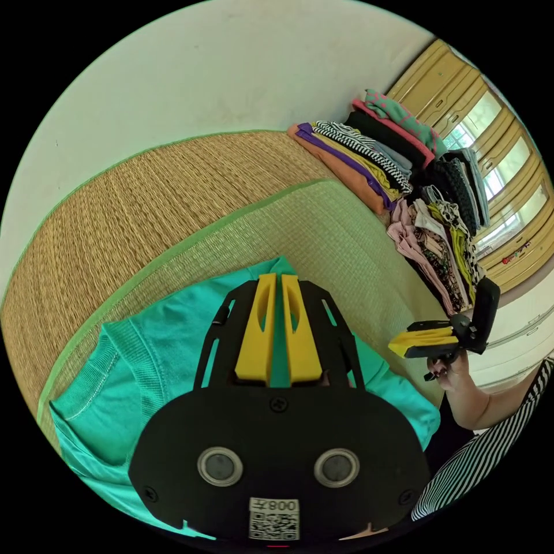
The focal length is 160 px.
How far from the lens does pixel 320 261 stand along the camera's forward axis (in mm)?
263

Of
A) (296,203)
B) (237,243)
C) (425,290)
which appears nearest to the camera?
(237,243)

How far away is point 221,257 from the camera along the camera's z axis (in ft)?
0.668

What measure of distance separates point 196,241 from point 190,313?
0.098 meters

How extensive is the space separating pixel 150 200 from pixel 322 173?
0.443m

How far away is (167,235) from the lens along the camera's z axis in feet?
0.604

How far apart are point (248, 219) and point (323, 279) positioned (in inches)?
5.96

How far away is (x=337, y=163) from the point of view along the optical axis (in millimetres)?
401

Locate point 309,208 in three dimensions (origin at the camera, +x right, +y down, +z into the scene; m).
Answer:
(0.060, -0.151, 0.309)

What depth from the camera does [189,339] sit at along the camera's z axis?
0.147 metres

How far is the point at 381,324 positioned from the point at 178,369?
0.324 meters

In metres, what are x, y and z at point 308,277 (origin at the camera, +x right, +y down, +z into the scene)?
(0.043, -0.007, 0.241)

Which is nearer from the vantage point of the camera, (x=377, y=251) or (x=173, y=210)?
(x=173, y=210)

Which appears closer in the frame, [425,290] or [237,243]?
[237,243]

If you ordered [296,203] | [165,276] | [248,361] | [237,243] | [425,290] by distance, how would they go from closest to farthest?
[248,361], [165,276], [237,243], [296,203], [425,290]

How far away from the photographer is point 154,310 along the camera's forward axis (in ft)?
0.456

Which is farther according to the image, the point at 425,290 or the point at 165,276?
the point at 425,290

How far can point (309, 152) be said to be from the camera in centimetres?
44.3

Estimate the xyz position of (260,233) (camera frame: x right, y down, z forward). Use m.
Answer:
(-0.029, -0.074, 0.240)

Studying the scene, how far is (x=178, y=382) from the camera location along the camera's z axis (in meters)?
0.126

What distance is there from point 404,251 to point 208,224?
51.3 centimetres

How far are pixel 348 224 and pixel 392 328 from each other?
0.247m

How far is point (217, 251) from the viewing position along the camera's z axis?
204mm
